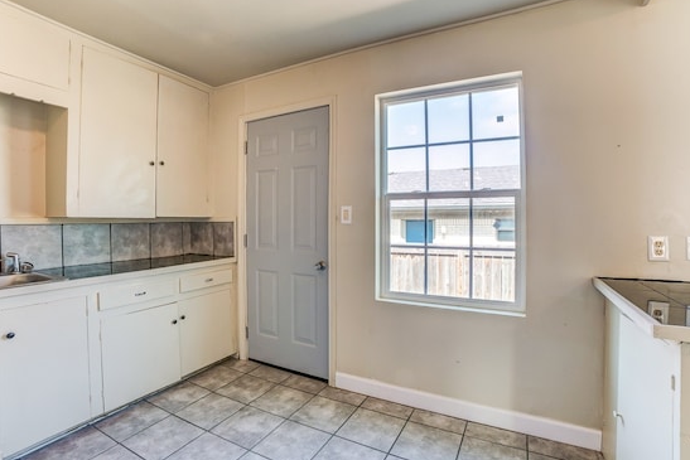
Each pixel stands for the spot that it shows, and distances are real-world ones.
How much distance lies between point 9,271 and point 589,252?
338 centimetres

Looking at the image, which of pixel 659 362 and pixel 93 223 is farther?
pixel 93 223

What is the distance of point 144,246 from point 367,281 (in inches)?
77.0

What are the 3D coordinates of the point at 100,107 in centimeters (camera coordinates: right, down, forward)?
(-166, -83, 222)

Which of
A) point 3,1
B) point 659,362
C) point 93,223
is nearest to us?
point 659,362

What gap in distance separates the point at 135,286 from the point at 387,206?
1.78 meters

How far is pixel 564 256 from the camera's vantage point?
5.93ft

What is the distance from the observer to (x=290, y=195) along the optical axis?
2635 millimetres

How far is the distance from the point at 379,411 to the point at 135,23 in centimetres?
287

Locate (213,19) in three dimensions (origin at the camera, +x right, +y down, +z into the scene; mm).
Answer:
(-795, -1271, 1988)

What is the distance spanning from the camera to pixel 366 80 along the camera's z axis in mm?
2310

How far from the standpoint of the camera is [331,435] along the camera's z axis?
1874mm

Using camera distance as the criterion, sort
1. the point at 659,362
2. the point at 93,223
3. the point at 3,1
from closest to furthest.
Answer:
the point at 659,362, the point at 3,1, the point at 93,223

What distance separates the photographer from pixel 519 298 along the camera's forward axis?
1950 millimetres

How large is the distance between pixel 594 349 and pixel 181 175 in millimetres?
3088

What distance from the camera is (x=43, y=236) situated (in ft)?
7.24

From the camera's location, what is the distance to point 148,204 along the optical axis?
8.28 ft

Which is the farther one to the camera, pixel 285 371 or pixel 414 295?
pixel 285 371

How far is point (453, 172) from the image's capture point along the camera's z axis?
2117 millimetres

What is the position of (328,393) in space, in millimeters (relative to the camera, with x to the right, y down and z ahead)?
(-120, 1169, 2339)

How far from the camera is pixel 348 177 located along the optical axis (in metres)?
2.37

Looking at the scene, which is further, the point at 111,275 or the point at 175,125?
the point at 175,125

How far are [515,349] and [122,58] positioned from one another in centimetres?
323
